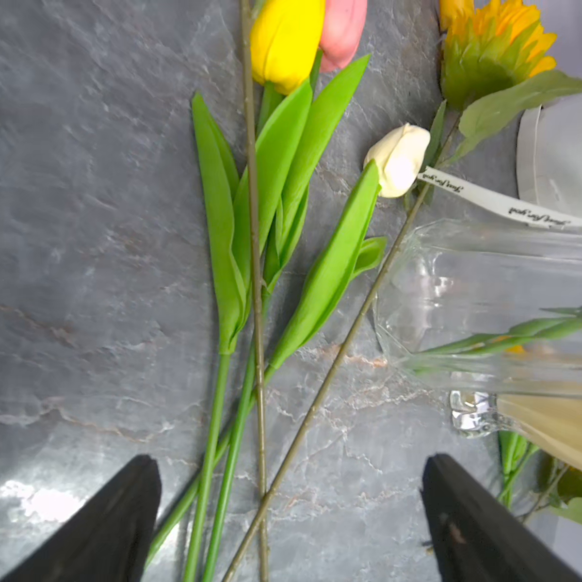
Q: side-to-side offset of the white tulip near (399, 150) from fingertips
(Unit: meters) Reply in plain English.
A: The left/right displacement of the white tulip near (399, 150) relative to the tool tip is 0.070 meters to the right.
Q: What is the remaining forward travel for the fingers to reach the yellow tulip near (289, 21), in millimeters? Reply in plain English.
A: To be level with the yellow tulip near (289, 21), the gripper must still advance 113 millimeters.
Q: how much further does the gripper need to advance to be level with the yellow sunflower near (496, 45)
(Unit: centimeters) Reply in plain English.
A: Counting only the direction the gripper points, the yellow sunflower near (496, 45) is ahead of the jaw tips by 22.0 centimeters.
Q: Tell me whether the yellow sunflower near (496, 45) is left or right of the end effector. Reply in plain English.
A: From the hand's current position, the yellow sunflower near (496, 45) is to the right.
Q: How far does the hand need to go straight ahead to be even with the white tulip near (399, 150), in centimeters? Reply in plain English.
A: Projected onto the approach axis, the distance from the fingertips to the white tulip near (399, 150) comes to 15.1 centimeters.
